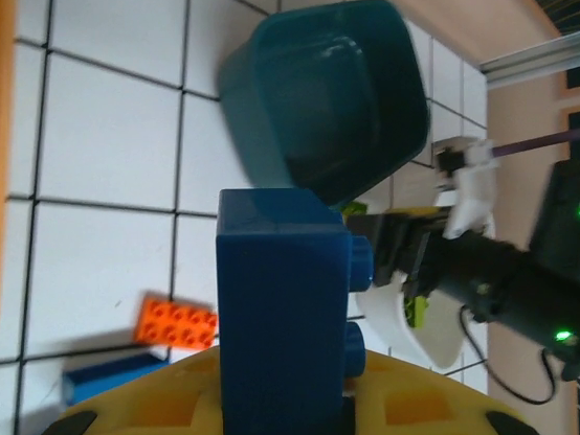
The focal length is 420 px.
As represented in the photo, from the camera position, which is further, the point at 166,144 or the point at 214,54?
the point at 214,54

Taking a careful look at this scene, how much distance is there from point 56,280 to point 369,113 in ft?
1.238

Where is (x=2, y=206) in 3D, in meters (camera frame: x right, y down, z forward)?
(-0.136, -0.005, 0.189)

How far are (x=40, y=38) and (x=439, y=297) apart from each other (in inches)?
20.56

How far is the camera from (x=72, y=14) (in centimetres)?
27.4

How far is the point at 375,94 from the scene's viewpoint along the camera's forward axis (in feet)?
1.617

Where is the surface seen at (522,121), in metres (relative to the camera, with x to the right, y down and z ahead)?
(0.419, -0.172, 0.757)

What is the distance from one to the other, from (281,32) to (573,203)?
0.259 metres

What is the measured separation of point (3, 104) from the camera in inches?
7.47

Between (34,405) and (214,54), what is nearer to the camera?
(34,405)

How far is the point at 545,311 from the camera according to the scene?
10.64 inches

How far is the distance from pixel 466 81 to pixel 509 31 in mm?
94

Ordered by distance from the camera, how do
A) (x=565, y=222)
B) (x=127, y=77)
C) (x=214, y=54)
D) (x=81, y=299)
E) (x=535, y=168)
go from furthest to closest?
(x=535, y=168) → (x=214, y=54) → (x=127, y=77) → (x=81, y=299) → (x=565, y=222)

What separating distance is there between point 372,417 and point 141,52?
1.035ft

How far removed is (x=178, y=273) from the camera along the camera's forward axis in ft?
1.056

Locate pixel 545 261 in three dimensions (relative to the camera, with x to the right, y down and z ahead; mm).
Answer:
(160, 28, 264)

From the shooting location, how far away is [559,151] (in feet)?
2.345

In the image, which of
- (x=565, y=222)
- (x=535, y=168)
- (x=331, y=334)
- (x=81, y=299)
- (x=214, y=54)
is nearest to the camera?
(x=331, y=334)

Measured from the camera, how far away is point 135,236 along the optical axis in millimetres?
299

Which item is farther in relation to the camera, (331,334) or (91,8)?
(91,8)

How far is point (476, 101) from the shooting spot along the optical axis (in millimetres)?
722

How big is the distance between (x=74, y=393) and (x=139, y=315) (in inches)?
2.75

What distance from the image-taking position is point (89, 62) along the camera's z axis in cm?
28.1
